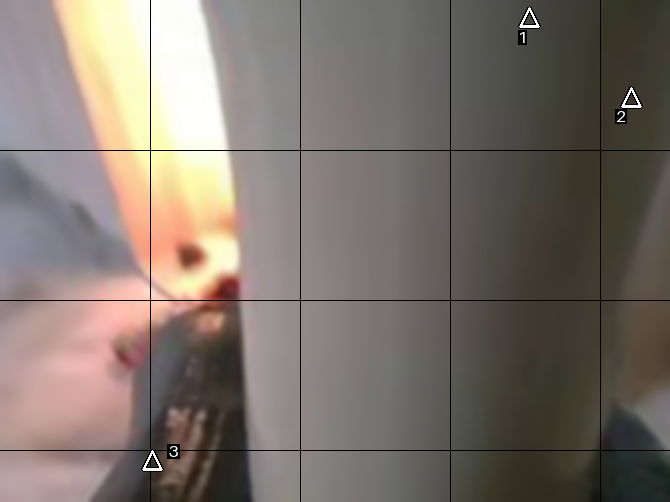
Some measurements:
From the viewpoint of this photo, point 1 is 6 centimetres away.
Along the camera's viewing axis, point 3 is 6 centimetres out.
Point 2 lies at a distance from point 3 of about 4 centimetres.
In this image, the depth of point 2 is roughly 6 centimetres.
